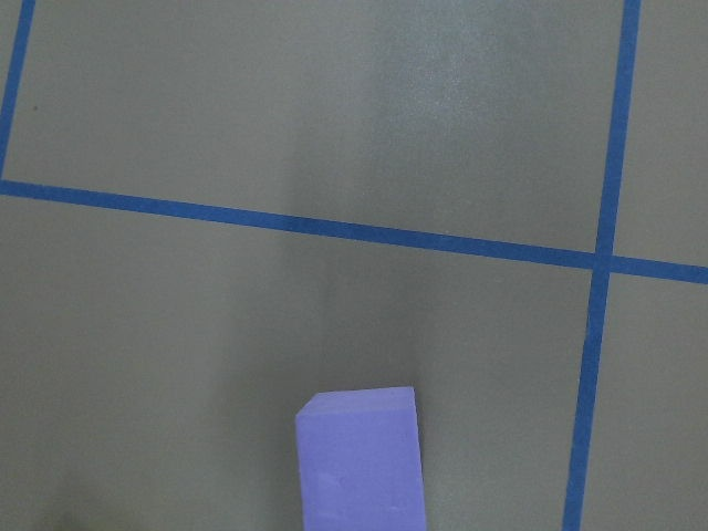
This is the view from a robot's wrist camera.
> What is the depth value of the purple block at (363, 456)?
9.9in.
> distance camera pixel (71, 104)
13.5in.
> Is pixel (322, 198) located more distant from the camera compared to pixel (313, 416)? True or false?
True.
> How far is pixel (62, 312) from me, looking through this camera?
13.2in.
> Work out how far pixel (443, 362) is from the camera's viewpoint.
12.2in.
> If I'm looking through this camera, how far away is pixel (100, 371)?
13.0in.
